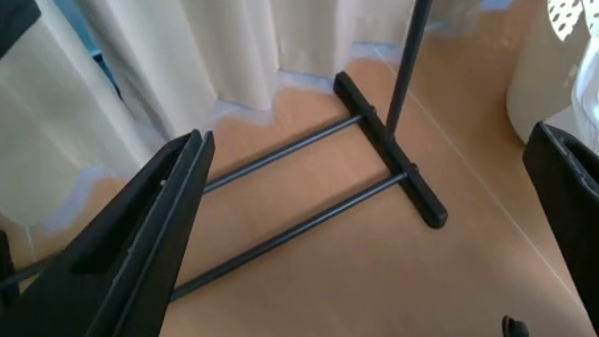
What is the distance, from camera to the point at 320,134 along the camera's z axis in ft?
3.067

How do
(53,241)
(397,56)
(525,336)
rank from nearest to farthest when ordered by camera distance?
(525,336)
(53,241)
(397,56)

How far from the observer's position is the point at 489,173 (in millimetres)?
886

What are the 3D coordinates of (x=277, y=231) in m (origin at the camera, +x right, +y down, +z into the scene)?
(-0.041, 0.123, 0.853)

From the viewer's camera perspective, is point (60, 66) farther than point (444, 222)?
No

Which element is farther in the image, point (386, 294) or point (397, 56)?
point (397, 56)

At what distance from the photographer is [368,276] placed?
2.626 ft

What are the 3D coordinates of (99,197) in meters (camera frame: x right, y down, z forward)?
(-0.402, 0.058, 0.918)

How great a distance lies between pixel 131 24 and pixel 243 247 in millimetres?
436

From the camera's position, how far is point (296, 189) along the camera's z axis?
0.896m

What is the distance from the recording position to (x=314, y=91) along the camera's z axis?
3.344 feet

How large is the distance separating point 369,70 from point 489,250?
0.498 meters

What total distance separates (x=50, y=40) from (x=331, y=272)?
57.0 cm

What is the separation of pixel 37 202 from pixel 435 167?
78.0 centimetres

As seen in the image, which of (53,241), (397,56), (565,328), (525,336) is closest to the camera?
(525,336)

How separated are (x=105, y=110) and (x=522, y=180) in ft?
2.628

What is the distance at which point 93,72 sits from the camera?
654mm

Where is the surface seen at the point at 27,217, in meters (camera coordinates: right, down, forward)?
(-0.505, 0.091, 0.851)

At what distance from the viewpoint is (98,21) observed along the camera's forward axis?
23.47 inches

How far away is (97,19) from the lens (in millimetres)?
591

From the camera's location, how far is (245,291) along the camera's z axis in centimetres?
80.6

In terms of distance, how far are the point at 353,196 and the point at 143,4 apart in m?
0.500

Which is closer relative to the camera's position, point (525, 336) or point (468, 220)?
point (525, 336)
